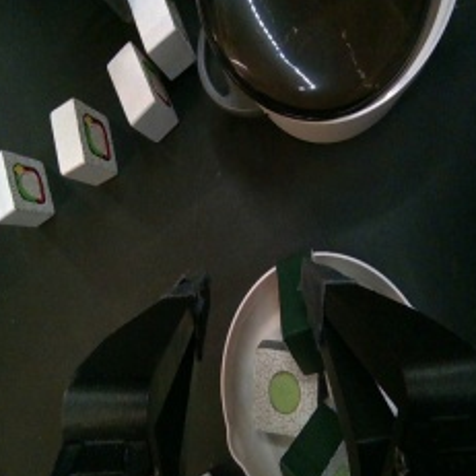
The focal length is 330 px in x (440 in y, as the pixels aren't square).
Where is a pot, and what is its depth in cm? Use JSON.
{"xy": [324, 58], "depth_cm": 14.1}
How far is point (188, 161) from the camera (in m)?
0.230
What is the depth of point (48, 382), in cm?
25.9
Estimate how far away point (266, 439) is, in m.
0.193
